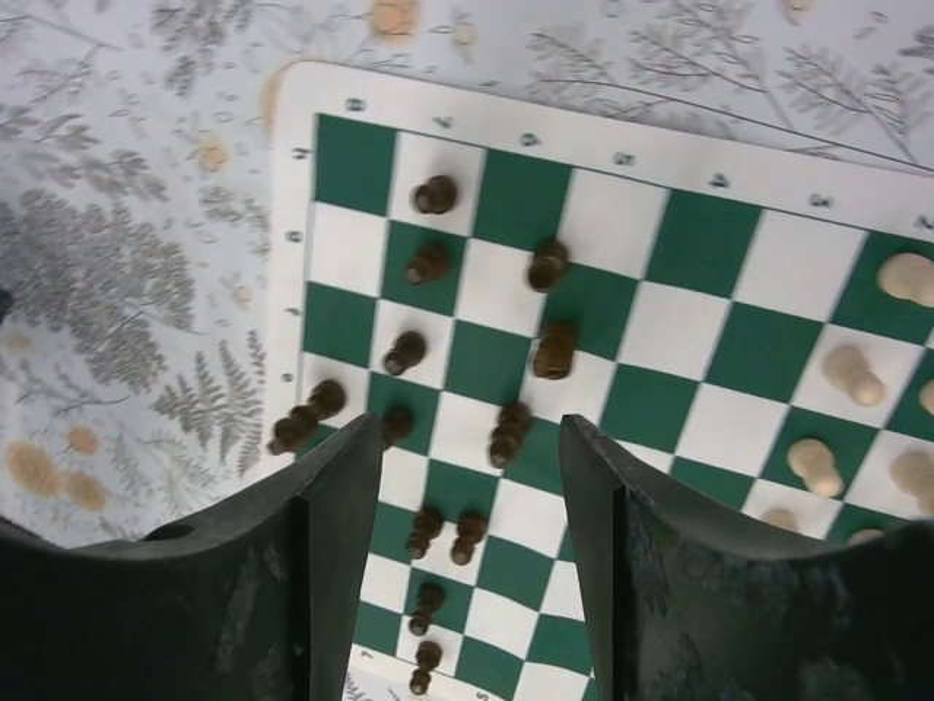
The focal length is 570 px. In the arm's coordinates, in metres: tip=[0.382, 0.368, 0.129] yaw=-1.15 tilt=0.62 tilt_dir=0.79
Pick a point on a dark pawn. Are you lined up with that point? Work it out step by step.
Dark pawn: pixel (432, 197)
Going straight down, the gripper lands at: (532, 328)
Error right in the picture ≈ -0.035 m
Error up in the picture ≈ 0.056 m
Picture right, in the arm's axes = (cos(yaw), sin(yaw)) = (cos(-1.15), sin(-1.15)) = (0.408, -0.913)
Picture up, in the arm's axes = (-sin(yaw), cos(yaw)) = (0.913, 0.408)
Move = error right · picture right + error up · picture up = -0.035 · (0.408, -0.913) + 0.056 · (0.913, 0.408) = (0.037, 0.055) m
New position = tip + move = (0.382, 0.368) + (0.037, 0.055) = (0.419, 0.423) m
Distance to move = √(0.037² + 0.055²) = 0.066 m
Lined up (within 0.02 m)? 0.066 ≥ 0.02, so no
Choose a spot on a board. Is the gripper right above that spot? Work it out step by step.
Board: pixel (727, 259)
Going straight down, the gripper lands at: (532, 328)
Error right in the picture ≈ 0.077 m
Error up in the picture ≈ 0.032 m
Picture right, in the arm's axes = (cos(yaw), sin(yaw)) = (cos(-1.15), sin(-1.15)) = (0.408, -0.913)
Picture up, in the arm's axes = (-sin(yaw), cos(yaw)) = (0.913, 0.408)
Move = error right · picture right + error up · picture up = 0.077 · (0.408, -0.913) + 0.032 · (0.913, 0.408) = (0.061, -0.057) m
New position = tip + move = (0.382, 0.368) + (0.061, -0.057) = (0.443, 0.311) m
Distance to move = √(0.061² + (-0.057)²) = 0.083 m
Lined up (within 0.02 m)? 0.083 ≥ 0.02, so no
